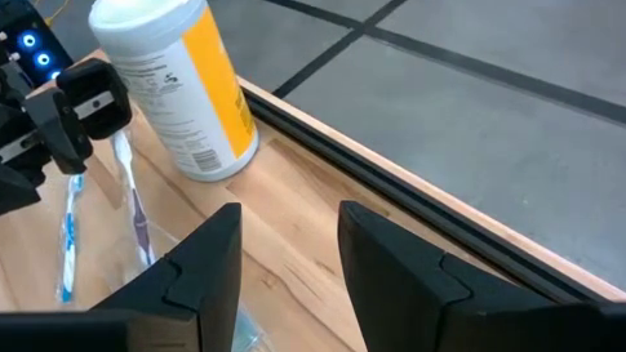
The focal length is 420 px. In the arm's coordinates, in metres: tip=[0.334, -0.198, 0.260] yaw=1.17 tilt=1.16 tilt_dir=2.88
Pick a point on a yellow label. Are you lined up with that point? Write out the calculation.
Yellow label: pixel (203, 41)
Spot straight below the gripper: below the picture
Offset right in the picture ≈ -0.089 m
Offset up in the picture ≈ 0.273 m
Picture right, in the arm's axes = (cos(yaw), sin(yaw)) = (cos(1.17), sin(1.17)) = (0.390, 0.921)
Picture up, in the arm's axes = (-sin(yaw), cos(yaw)) = (-0.921, 0.390)
Move = offset right × picture right + offset up × picture up = -0.089 × (0.390, 0.921) + 0.273 × (-0.921, 0.390) = (-0.286, 0.025) m
New position = tip + move = (0.334, -0.198) + (-0.286, 0.025) = (0.048, -0.173) m
Length of the move = √((-0.286)² + 0.025²) = 0.287 m
Lined up (within 0.02 m)? 0.287 ≥ 0.02, so no
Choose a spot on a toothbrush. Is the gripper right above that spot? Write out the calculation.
Toothbrush: pixel (123, 154)
Spot straight below the gripper: below the picture
Offset right in the picture ≈ -0.185 m
Offset up in the picture ≈ 0.208 m
Picture right, in the arm's axes = (cos(yaw), sin(yaw)) = (cos(1.17), sin(1.17)) = (0.390, 0.921)
Picture up, in the arm's axes = (-sin(yaw), cos(yaw)) = (-0.921, 0.390)
Move = offset right × picture right + offset up × picture up = -0.185 × (0.390, 0.921) + 0.208 × (-0.921, 0.390) = (-0.264, -0.089) m
New position = tip + move = (0.334, -0.198) + (-0.264, -0.089) = (0.070, -0.287) m
Length of the move = √((-0.264)² + (-0.089)²) = 0.279 m
Lined up (within 0.02 m)? 0.279 ≥ 0.02, so no
